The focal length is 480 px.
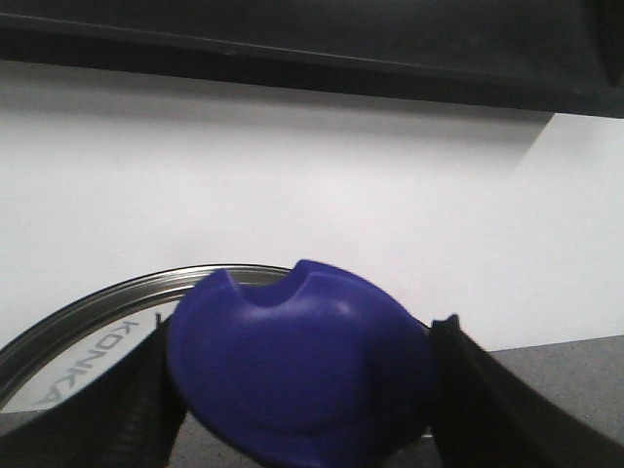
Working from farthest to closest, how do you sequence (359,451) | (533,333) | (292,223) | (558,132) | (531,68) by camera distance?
1. (533,333)
2. (558,132)
3. (292,223)
4. (531,68)
5. (359,451)

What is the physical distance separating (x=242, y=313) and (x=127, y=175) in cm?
25.5

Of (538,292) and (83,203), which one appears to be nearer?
(83,203)

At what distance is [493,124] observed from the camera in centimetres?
41.1

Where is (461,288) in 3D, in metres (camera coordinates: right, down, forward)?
(0.154, 0.076, 0.499)

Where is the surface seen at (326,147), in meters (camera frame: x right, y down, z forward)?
(0.011, -0.052, 0.373)

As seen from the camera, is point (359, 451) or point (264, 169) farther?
point (264, 169)

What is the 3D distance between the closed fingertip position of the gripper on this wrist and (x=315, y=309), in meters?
0.01

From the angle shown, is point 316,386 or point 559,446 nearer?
point 559,446

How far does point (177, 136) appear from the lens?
13.11 inches

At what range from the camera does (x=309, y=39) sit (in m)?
0.27

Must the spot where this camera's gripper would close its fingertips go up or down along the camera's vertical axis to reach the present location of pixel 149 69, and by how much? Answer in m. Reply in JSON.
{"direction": "up", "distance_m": 0.107}

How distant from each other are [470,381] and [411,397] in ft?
0.05

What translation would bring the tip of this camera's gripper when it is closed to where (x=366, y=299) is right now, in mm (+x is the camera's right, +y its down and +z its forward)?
(14, -12, 4)

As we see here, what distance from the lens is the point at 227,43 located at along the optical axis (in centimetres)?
25.1

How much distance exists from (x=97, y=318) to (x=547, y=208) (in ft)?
1.46

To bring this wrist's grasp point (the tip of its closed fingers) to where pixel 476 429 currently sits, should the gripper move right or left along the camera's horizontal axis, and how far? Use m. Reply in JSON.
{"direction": "right", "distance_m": 0.032}

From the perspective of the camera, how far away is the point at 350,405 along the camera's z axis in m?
0.10

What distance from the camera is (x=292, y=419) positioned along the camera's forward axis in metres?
0.10

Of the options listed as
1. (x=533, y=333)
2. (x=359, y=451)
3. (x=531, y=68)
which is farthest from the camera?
(x=533, y=333)

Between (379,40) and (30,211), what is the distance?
254 millimetres

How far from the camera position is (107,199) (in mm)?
339

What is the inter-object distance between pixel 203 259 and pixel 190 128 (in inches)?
4.33

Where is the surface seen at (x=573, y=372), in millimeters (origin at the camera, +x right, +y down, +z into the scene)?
(301, 183, 560)

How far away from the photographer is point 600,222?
514 millimetres

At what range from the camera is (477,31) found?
1.033 ft

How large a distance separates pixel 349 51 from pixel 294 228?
16.4cm
